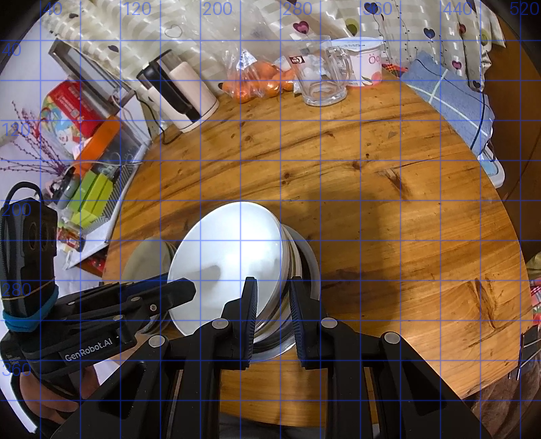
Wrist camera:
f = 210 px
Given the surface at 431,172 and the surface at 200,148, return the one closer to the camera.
The surface at 431,172

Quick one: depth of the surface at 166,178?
Approx. 427 millimeters

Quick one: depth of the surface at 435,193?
Approx. 167 millimeters

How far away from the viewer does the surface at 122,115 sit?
Approx. 600 millimeters

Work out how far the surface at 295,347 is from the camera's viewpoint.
Approx. 167 millimeters

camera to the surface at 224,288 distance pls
Approx. 176 millimeters

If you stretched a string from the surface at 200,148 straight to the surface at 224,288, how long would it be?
Approx. 354 millimeters

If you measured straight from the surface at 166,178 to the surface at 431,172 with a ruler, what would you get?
Approx. 492 millimeters

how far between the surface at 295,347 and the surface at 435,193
Approx. 211 millimeters

